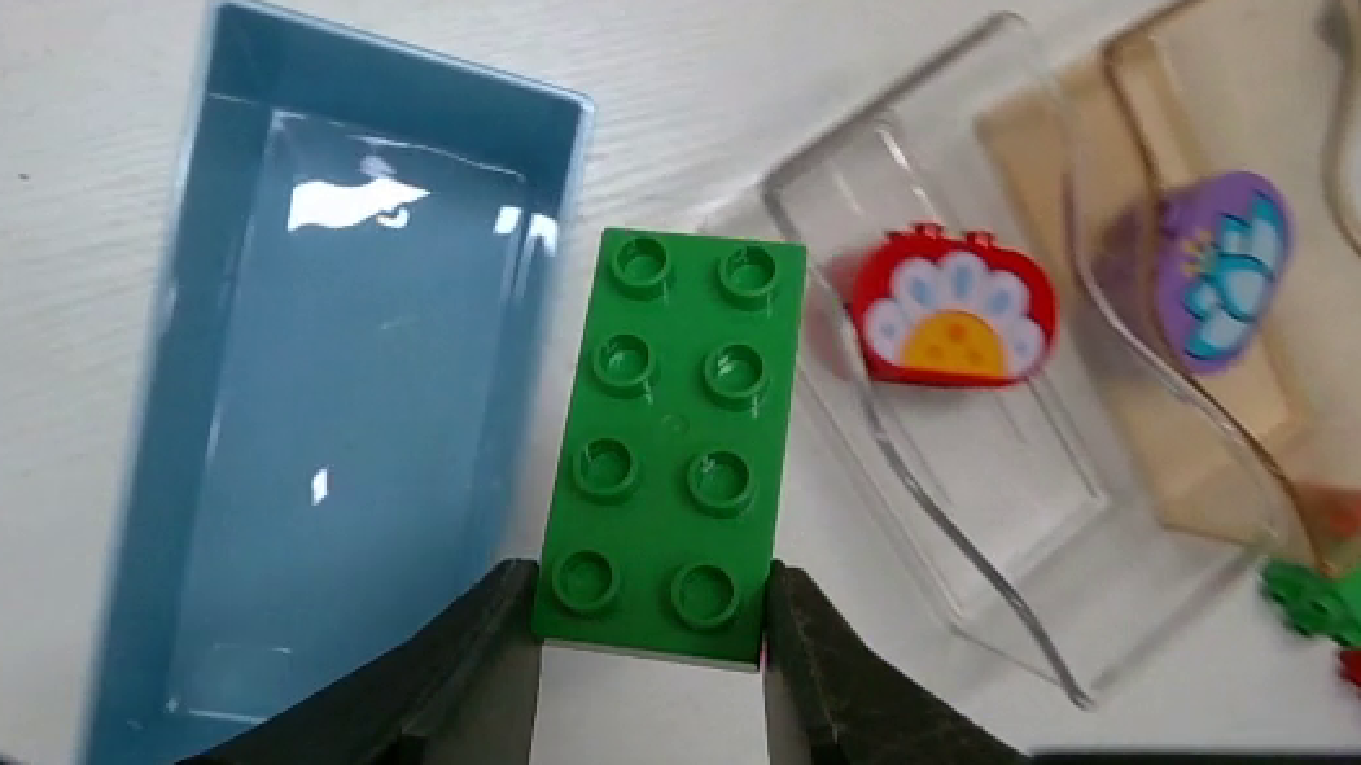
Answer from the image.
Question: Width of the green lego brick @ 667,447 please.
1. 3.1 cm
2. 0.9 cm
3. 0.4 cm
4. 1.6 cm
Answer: 1.

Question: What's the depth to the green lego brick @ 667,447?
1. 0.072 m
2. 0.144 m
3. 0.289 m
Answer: 2.

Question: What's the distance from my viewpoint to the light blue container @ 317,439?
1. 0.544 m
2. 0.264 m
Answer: 2.

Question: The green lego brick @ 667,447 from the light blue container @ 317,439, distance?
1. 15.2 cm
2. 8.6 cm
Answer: 1.

